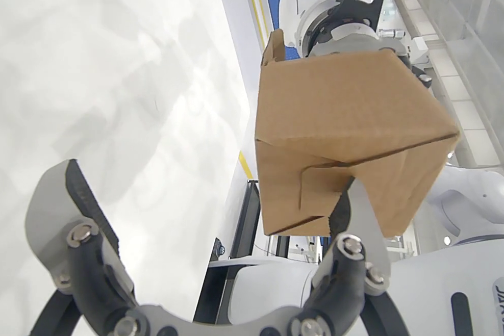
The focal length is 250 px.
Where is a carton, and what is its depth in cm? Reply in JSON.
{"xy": [348, 112], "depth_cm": 10.6}
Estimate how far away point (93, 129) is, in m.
0.236
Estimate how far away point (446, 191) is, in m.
0.478
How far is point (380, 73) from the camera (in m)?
0.125
